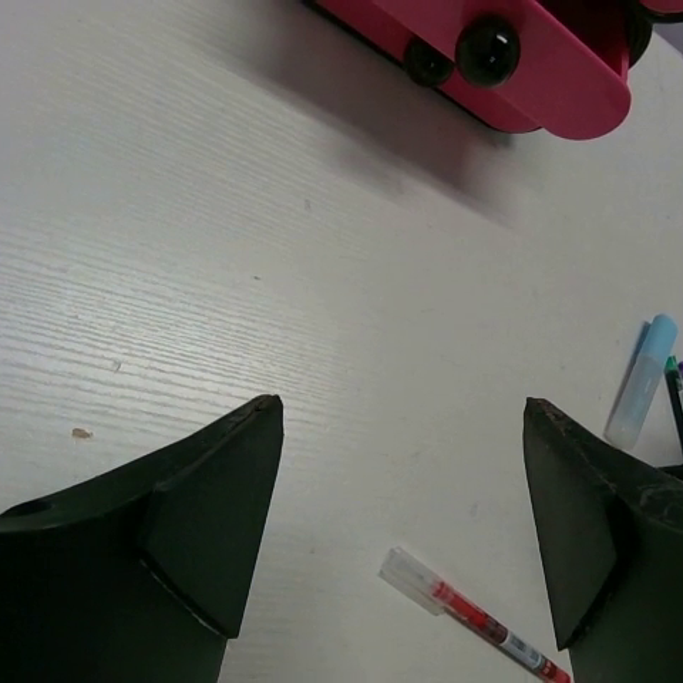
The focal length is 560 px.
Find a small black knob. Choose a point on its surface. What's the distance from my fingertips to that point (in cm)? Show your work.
Where the fingertips would meet: pixel (400, 409), depth ≈ 14.9 cm
Small black knob: pixel (490, 41), depth ≈ 25.2 cm
Ahead = object depth − fingertip depth = 25.2 − 14.9 = 10.3 cm
Right of the fingertips ≈ 3.7 cm
Down from the fingertips ≈ -15.5 cm
Total distance = √(ahead² + right² + down²) = √(10.3² + 3.7² + (-15.5)²) = 19.0 cm
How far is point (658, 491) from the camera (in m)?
0.084
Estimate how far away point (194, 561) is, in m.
0.094
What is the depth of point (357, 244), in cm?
31.0
